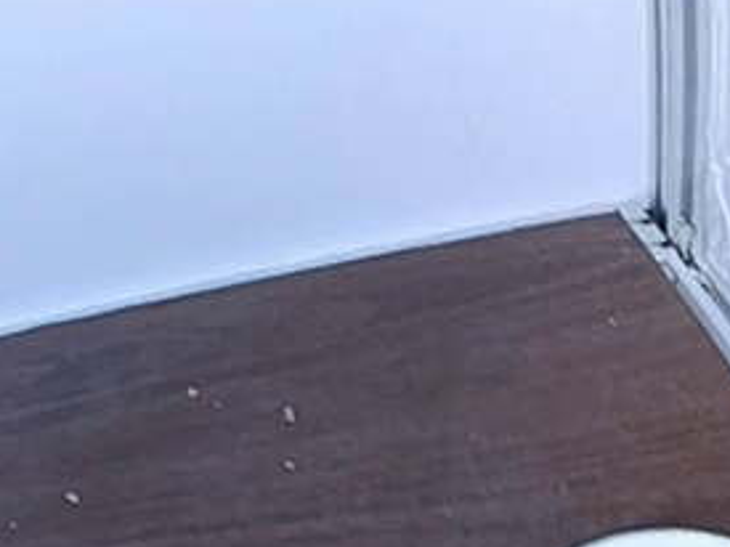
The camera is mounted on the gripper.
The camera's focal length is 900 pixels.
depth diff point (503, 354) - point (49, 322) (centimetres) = -9.3
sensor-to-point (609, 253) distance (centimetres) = 51.7
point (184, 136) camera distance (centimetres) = 52.6
